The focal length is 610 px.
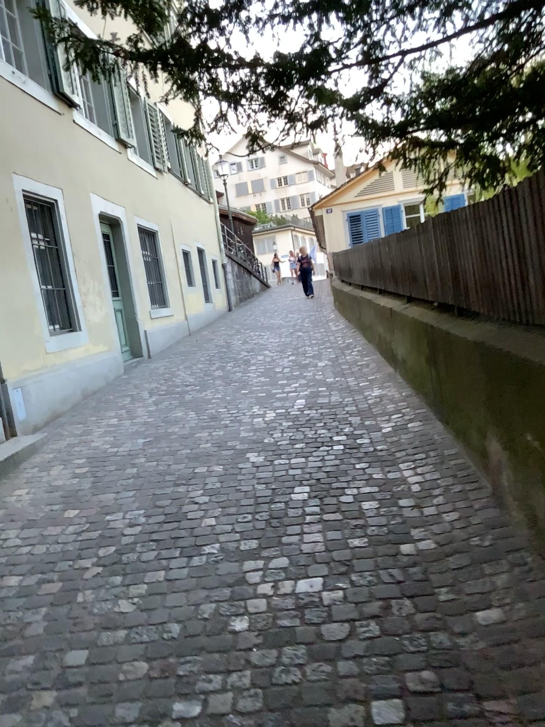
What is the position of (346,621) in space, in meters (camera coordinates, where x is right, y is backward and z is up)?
(0.27, -2.18, -0.96)

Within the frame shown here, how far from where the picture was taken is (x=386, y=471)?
3.52 m

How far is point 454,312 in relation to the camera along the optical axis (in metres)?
3.80

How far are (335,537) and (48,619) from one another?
1.28 m

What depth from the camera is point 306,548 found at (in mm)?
2762

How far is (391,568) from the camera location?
2.49m

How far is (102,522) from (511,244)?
2500 millimetres

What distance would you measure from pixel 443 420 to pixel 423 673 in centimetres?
237

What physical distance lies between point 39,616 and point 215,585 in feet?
2.34

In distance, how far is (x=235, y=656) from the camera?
2064 millimetres

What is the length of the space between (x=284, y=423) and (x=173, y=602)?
2469 millimetres

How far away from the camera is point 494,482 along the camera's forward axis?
9.39 feet

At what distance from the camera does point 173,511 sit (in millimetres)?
3340

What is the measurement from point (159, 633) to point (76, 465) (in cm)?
229

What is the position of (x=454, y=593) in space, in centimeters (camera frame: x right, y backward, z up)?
(68, -225, -88)

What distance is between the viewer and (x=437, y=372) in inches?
159

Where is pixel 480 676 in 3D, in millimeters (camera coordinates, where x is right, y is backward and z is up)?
(632, -1836, -971)

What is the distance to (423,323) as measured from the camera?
14.0 ft
